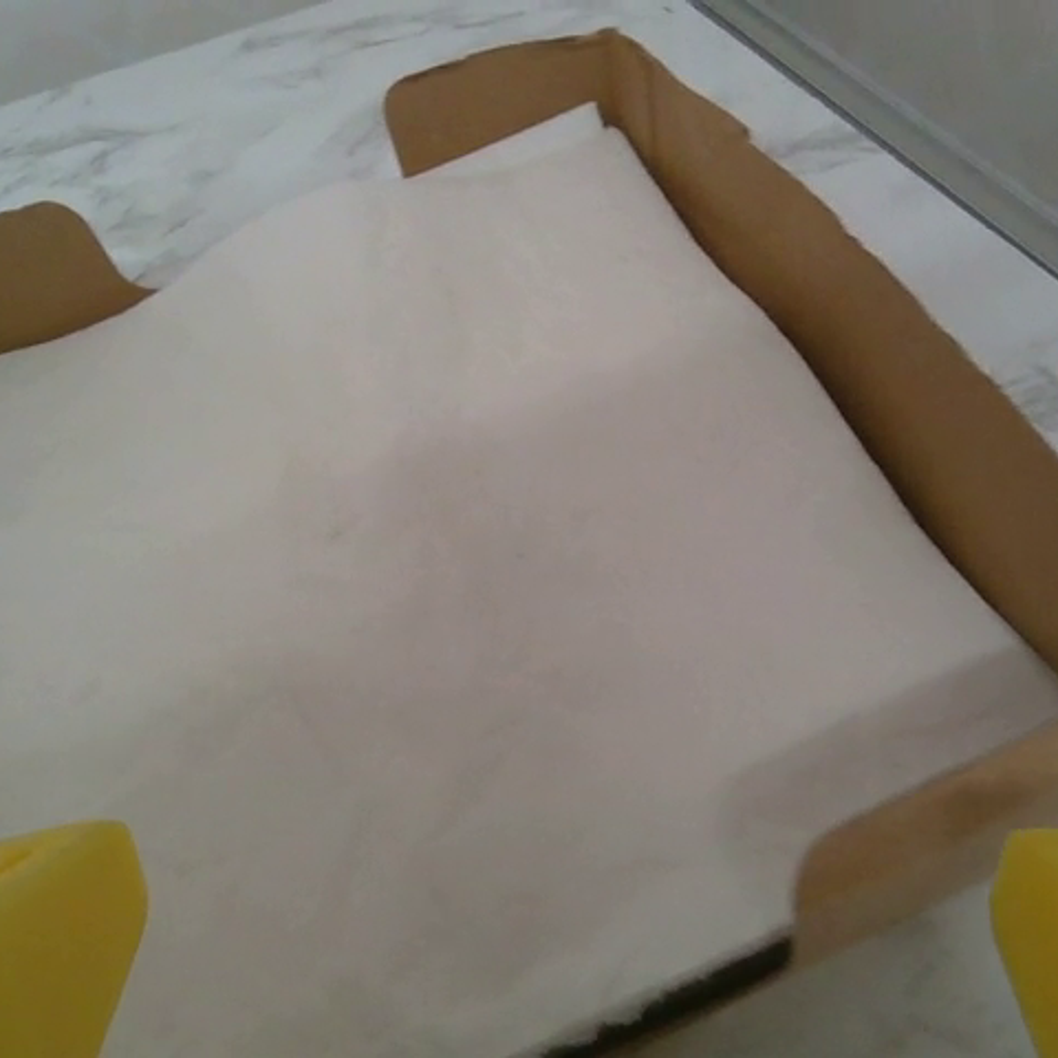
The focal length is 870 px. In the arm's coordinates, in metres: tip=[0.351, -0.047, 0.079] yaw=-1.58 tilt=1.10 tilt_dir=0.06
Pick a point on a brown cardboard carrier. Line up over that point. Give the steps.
Brown cardboard carrier: at (12, 281)
Spot straight below the gripper: (606, 960)
Offset right in the image ≈ -0.143 m
Offset up in the image ≈ 0.154 m
Image right, in the arm's axes = (cos(yaw), sin(yaw)) = (cos(-1.58), sin(-1.58)) = (-0.009, -1.000)
Image up, in the arm's axes = (-sin(yaw), cos(yaw)) = (1.000, -0.009)
Move = offset right × image right + offset up × image up = -0.143 × (-0.009, -1.000) + 0.154 × (1.000, -0.009) = (0.155, 0.142) m
New position = tip + move = (0.351, -0.047) + (0.155, 0.142) = (0.506, 0.095) m
Length of the move = √(0.155² + 0.142²) = 0.210 m
Lined up already (within 0.02 m)? 0.210 ≥ 0.02, so no
